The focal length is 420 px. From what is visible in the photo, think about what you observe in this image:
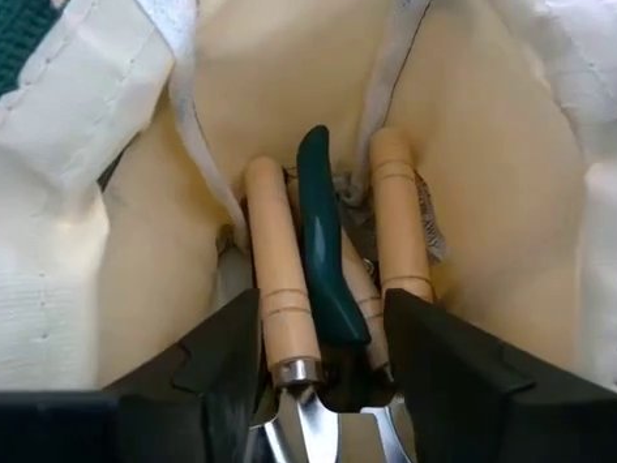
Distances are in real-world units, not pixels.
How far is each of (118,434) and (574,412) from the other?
48 mm

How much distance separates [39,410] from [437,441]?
0.231ft

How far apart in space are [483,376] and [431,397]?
0.020 m

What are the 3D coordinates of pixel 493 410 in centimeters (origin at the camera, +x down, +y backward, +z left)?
(2.6, -6.3, -2.7)

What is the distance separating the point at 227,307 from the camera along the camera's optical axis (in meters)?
0.092

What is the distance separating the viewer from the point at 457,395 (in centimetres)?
7.3

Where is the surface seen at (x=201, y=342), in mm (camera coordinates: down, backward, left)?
(20, -74, 19)

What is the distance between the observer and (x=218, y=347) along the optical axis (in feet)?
0.236

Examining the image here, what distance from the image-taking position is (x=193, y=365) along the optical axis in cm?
6.5

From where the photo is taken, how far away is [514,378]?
64 millimetres

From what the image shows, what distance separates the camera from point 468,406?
0.069 m

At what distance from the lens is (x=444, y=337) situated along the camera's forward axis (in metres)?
0.078

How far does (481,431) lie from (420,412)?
0.91 inches

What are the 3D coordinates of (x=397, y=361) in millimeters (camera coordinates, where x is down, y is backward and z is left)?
(30, -99, -20)

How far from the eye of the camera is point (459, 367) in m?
0.072

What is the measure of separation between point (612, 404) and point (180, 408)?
45 mm

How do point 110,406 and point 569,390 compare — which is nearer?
point 110,406

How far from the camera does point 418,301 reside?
0.320 ft

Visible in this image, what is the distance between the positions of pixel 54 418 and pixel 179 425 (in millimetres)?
16
